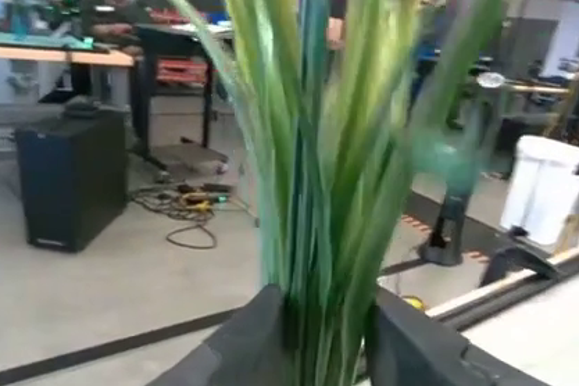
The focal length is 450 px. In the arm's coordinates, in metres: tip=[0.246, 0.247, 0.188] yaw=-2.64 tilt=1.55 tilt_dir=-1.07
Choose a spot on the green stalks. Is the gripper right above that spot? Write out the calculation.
Green stalks: at (313, 181)
Going straight down, the gripper lands at: (324, 304)
Error right in the picture ≈ -0.008 m
Error up in the picture ≈ -0.004 m
Picture right, in the arm's axes = (cos(yaw), sin(yaw)) = (cos(-2.64), sin(-2.64)) = (-0.877, -0.481)
Picture up, in the arm's axes = (-sin(yaw), cos(yaw)) = (0.481, -0.877)
Move = error right * picture right + error up * picture up = -0.008 * (-0.877, -0.481) + (-0.004) * (0.481, -0.877) = (0.005, 0.007) m
New position = tip + move = (0.246, 0.247) + (0.005, 0.007) = (0.251, 0.254) m
Distance to move = sqrt(0.005^2 + 0.007^2) = 0.009 m
Lined up (within 0.02 m)? 0.009 < 0.02, so yes
